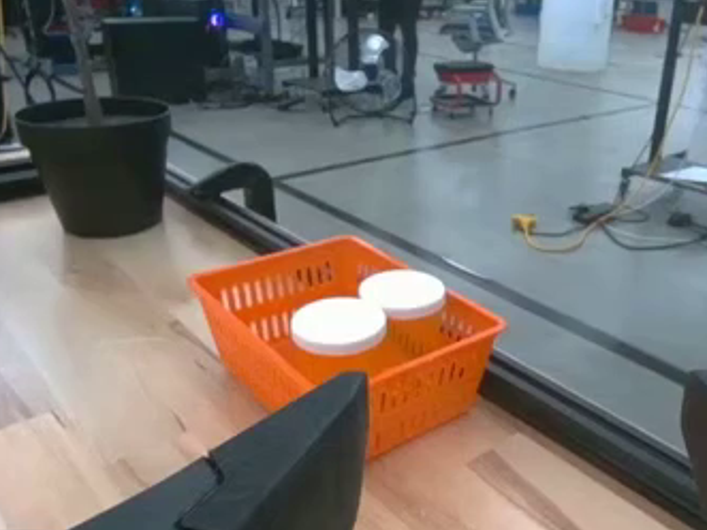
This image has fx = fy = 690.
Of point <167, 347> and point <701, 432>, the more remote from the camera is point <167, 347>.
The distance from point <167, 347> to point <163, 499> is 402 mm.
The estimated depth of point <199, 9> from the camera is 5064 mm.
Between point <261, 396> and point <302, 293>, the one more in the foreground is point <261, 396>.
